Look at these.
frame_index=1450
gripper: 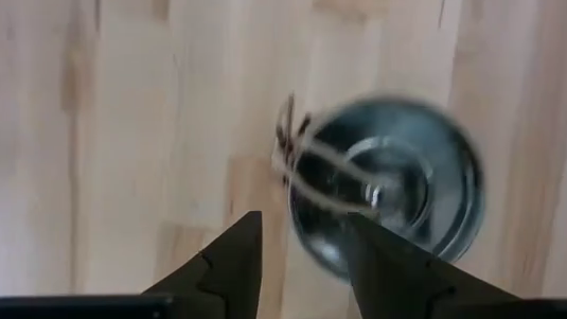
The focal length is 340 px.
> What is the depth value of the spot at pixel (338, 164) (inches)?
About 5.8 inches.
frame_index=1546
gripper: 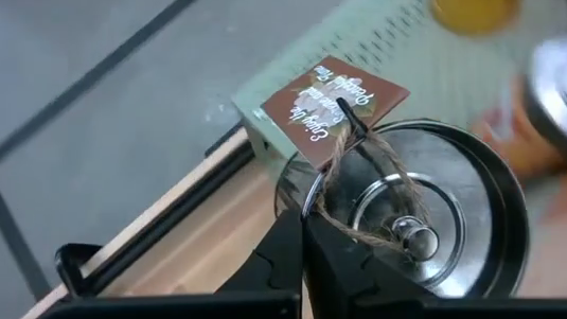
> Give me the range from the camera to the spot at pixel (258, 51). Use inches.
About 55.3 inches.
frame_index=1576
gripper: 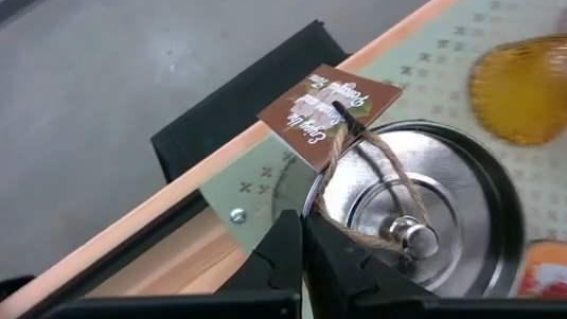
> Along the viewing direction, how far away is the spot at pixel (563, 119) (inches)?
About 8.8 inches.
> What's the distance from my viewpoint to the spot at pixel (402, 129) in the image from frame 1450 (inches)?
About 5.7 inches.
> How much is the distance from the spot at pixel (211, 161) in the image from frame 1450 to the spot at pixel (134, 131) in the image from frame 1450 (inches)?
About 2.1 inches.
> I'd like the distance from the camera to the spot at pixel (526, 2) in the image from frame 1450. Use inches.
About 8.7 inches.
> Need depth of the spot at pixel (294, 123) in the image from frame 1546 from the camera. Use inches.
About 4.9 inches.
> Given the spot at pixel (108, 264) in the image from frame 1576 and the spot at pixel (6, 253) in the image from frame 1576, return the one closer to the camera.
The spot at pixel (108, 264) in the image from frame 1576.
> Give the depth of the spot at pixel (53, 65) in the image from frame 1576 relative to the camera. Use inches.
About 46.7 inches.
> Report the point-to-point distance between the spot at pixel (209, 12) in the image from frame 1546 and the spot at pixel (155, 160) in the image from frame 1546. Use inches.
About 27.3 inches.
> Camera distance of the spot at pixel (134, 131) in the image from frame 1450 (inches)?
About 8.7 inches.
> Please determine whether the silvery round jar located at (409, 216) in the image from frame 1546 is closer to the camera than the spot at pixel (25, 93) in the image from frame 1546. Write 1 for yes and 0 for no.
1
